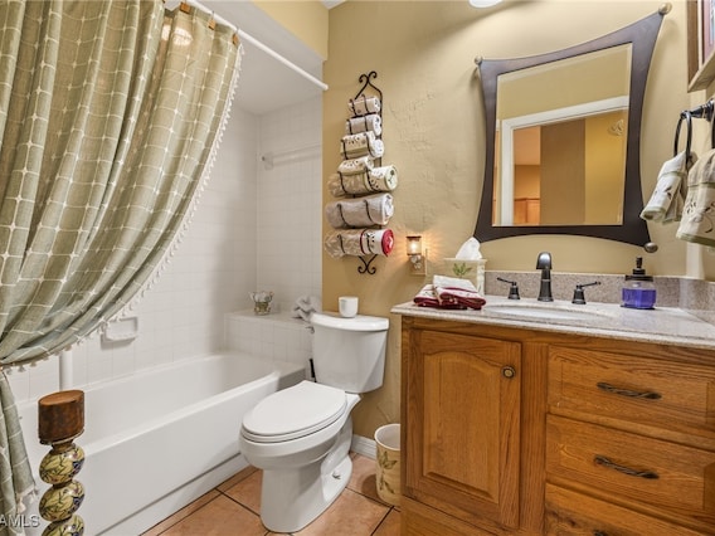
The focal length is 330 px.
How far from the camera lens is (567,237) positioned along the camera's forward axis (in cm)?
141

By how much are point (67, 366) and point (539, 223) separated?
7.60ft

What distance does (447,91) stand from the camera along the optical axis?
1.66m

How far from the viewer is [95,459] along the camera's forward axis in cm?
120

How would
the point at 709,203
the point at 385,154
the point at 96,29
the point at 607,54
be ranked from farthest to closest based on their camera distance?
the point at 385,154 → the point at 607,54 → the point at 96,29 → the point at 709,203

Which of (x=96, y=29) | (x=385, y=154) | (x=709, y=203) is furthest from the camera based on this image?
(x=385, y=154)

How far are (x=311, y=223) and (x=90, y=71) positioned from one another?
1549mm

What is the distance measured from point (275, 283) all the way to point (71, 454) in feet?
6.13

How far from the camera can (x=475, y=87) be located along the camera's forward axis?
1596 mm

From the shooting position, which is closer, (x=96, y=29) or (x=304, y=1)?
(x=96, y=29)

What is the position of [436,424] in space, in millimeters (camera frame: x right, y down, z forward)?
(273, 547, 1167)

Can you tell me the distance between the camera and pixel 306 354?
81.4 inches

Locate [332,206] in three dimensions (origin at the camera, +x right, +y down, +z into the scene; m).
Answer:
(-0.14, -0.34, 1.86)

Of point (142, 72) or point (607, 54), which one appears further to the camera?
point (607, 54)

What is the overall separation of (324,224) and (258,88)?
3.61 ft

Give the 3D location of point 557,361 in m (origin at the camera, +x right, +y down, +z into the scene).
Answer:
(0.57, 0.27, 0.95)

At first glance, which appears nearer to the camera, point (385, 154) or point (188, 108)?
point (188, 108)

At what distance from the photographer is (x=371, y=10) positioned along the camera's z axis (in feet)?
6.19

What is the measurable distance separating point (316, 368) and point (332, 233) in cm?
74

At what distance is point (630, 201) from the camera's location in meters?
1.30

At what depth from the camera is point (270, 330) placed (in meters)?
2.26

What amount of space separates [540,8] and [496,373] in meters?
1.56

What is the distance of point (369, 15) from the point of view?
6.21 feet
